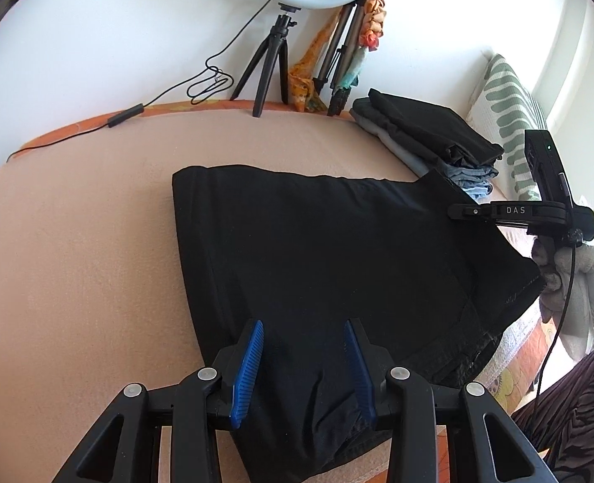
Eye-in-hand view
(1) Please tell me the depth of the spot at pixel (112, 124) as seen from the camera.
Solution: 12 in
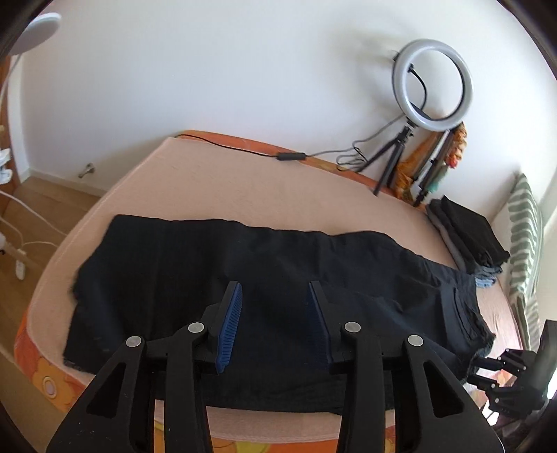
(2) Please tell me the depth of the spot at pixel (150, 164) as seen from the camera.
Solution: 14 in
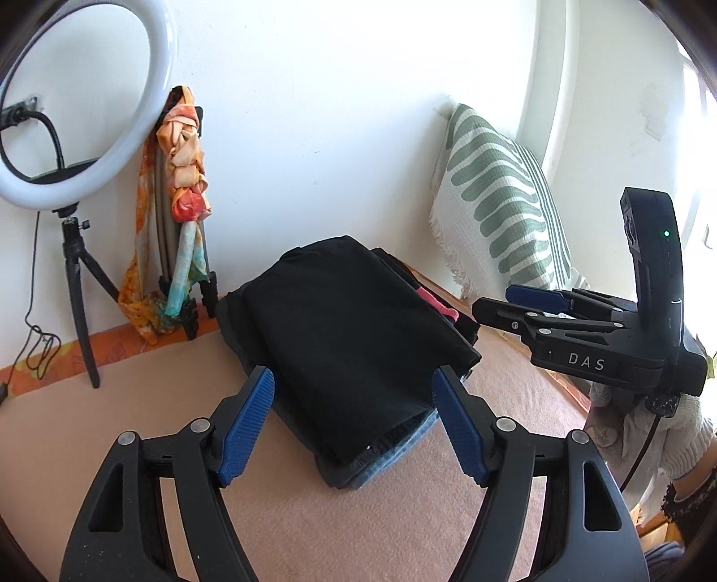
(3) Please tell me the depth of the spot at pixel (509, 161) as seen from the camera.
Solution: 20 in
